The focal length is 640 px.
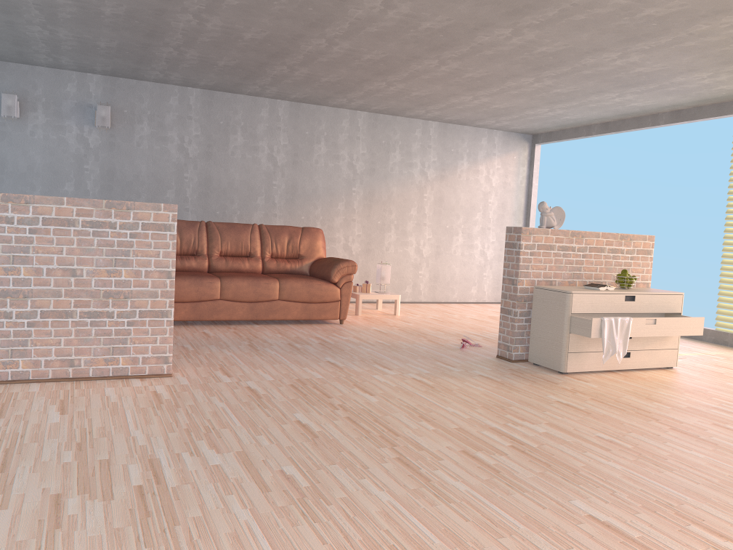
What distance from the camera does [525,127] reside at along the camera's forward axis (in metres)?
8.75

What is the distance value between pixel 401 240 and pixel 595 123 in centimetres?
288

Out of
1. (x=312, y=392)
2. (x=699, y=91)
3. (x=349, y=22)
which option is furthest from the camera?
(x=699, y=91)

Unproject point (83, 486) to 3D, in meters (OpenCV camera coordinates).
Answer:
(-1.01, 0.76, 2.31)

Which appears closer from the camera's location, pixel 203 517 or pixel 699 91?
pixel 203 517

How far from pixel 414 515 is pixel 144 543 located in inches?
34.5

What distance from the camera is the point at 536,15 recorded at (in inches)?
171

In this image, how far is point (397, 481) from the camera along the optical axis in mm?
2512

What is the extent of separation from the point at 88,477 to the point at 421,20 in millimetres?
3656

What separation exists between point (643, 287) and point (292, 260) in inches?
137

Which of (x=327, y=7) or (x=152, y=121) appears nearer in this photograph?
(x=327, y=7)

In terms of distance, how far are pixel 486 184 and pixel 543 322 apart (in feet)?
15.0

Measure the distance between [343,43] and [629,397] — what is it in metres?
3.45

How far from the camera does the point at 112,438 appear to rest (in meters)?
2.82

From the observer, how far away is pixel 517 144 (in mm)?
9269

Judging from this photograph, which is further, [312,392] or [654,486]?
[312,392]

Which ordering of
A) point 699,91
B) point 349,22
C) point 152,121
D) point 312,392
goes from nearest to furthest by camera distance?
point 312,392 < point 349,22 < point 699,91 < point 152,121

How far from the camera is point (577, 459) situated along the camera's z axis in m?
2.88

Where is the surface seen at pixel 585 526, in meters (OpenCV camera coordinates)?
(0.75, 0.86, 2.21)

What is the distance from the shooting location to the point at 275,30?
197 inches

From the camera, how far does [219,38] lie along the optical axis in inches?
210

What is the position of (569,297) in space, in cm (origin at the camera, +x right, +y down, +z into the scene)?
(146, 16, 462)

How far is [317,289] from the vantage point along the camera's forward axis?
632cm
